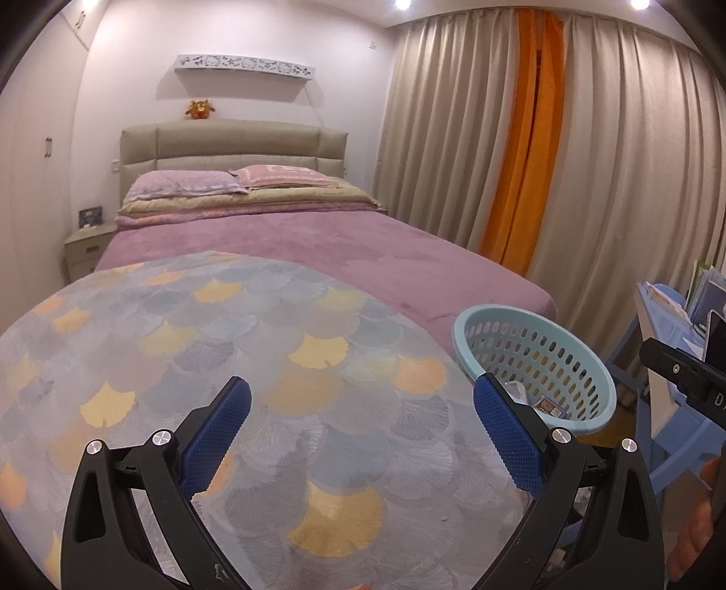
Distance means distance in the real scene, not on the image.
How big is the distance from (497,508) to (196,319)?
1.025 feet

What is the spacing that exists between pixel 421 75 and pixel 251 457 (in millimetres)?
2826

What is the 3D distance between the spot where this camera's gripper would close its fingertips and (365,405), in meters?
0.088

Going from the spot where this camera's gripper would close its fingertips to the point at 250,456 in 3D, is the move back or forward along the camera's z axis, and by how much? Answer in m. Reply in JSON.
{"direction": "forward", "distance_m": 0.020}

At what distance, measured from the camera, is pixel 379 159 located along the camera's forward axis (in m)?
2.611

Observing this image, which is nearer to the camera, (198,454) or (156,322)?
(198,454)

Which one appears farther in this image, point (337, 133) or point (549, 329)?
point (337, 133)

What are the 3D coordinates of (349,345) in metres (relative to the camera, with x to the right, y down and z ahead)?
(-0.014, 0.041, 0.264)

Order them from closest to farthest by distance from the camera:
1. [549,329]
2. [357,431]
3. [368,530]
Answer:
[368,530] → [357,431] → [549,329]

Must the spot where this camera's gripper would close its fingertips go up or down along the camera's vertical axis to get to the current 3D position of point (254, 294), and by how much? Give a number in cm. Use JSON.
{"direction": "up", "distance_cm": 4.3}

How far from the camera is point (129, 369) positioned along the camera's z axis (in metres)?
0.172

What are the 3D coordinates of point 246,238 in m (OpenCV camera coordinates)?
(-0.487, -0.261, 1.067)

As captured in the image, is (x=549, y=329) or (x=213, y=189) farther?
(x=213, y=189)

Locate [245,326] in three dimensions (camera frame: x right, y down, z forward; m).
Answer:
(-0.118, 0.025, 0.259)

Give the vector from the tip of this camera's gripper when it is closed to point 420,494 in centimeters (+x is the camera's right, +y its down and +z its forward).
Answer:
(3.6, 8.9, 1.6)

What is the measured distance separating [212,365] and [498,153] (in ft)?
6.759

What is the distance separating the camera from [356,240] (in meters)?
1.230

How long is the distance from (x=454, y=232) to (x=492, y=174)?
0.568 metres

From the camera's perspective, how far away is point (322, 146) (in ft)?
6.961

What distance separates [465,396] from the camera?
0.747ft

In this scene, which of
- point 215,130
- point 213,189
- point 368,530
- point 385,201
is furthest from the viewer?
point 385,201

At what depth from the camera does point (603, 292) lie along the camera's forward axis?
48.90 inches

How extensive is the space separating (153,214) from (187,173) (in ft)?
1.196

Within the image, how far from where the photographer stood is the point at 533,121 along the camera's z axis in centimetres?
135.1

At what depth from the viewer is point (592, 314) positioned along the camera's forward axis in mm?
1323

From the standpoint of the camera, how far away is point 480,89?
1.551 meters

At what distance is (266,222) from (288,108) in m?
1.387
